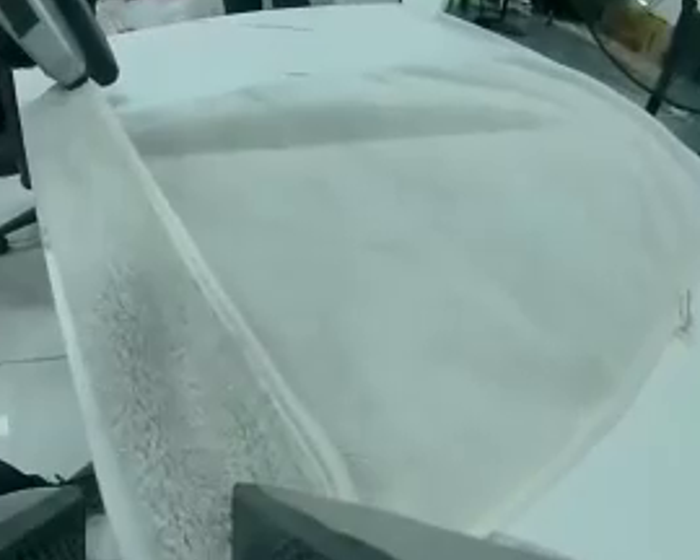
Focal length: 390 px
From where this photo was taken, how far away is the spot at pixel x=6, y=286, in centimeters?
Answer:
85.9 cm
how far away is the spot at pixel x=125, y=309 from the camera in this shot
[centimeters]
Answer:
12.7 cm
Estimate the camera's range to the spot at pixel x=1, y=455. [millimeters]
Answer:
584 mm
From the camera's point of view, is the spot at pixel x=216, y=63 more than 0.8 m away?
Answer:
nope
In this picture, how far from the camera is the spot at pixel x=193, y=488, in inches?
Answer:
4.4 in
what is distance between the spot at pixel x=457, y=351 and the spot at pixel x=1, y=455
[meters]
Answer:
0.959 m
